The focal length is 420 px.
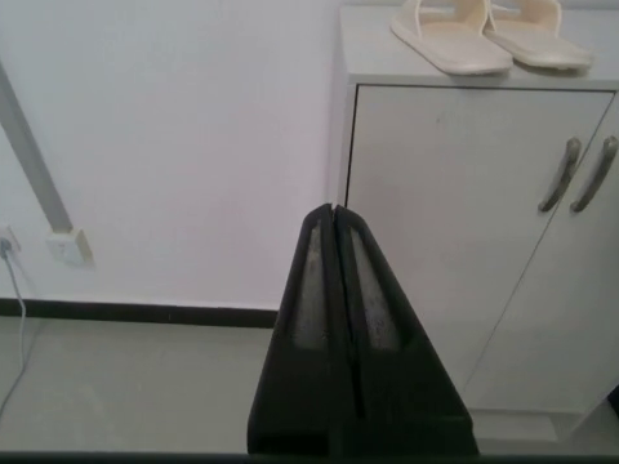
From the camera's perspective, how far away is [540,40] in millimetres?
388

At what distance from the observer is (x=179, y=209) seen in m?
0.763

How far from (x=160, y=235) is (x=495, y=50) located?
64.1 centimetres

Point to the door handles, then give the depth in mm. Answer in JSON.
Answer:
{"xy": [569, 170], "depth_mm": 412}

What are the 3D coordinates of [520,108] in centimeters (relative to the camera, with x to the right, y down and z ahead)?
(19.2, -11.3, 39.0)

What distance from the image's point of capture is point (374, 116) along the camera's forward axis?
15.19 inches

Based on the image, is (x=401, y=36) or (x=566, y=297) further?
(x=566, y=297)

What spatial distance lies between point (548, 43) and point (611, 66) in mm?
72

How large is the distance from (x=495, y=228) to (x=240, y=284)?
0.549m

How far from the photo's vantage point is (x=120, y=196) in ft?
2.444

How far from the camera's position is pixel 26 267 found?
85.2 centimetres

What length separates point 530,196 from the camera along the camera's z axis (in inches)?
17.73

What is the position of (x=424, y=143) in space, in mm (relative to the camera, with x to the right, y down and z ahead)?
(110, -84, 406)

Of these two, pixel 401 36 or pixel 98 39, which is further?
pixel 98 39

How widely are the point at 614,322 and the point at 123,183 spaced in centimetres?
78.2

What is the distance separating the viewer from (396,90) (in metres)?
0.373

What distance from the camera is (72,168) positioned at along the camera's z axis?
710 millimetres

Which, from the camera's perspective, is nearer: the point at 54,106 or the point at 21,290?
the point at 54,106
